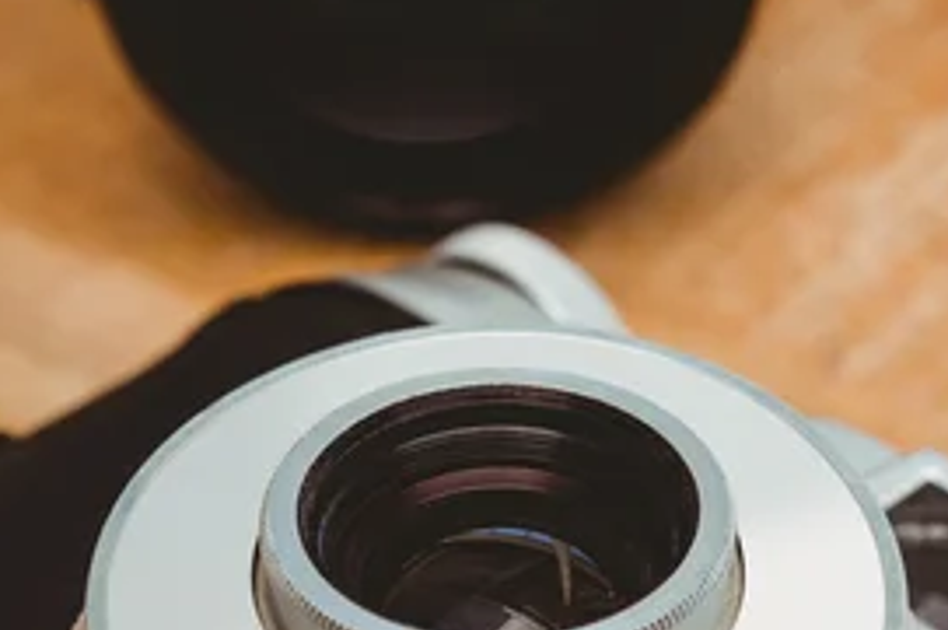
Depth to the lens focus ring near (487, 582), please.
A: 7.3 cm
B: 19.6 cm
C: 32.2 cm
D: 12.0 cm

C

